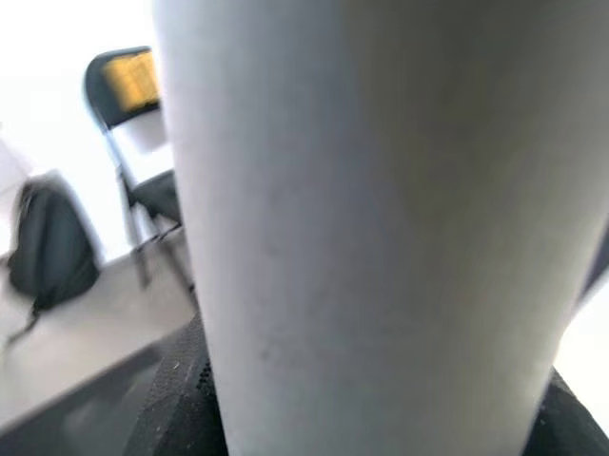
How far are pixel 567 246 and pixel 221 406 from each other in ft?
0.184

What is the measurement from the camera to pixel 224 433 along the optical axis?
0.065m

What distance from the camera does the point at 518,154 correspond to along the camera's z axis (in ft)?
0.127

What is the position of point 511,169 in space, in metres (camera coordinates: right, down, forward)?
(0.021, -0.006, 0.039)

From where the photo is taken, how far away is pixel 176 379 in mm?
65

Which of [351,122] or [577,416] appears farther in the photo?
[577,416]

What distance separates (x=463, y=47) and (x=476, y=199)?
0.015 m

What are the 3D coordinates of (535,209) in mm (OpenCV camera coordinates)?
(26, -2, 42)

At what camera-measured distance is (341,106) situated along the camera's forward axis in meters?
0.037

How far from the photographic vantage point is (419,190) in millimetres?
40

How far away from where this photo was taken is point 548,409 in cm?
6.2

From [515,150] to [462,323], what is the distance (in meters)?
0.021

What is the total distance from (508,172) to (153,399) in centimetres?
6.2

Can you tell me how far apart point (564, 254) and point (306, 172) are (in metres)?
0.033

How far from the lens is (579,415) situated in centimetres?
6.1

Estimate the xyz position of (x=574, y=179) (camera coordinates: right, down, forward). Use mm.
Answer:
(30, -5, 42)

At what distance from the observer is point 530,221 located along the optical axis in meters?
0.043

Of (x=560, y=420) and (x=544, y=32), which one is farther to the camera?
(x=560, y=420)

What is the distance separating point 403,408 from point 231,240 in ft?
0.110

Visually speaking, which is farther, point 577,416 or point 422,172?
point 577,416

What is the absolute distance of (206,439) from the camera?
0.201ft
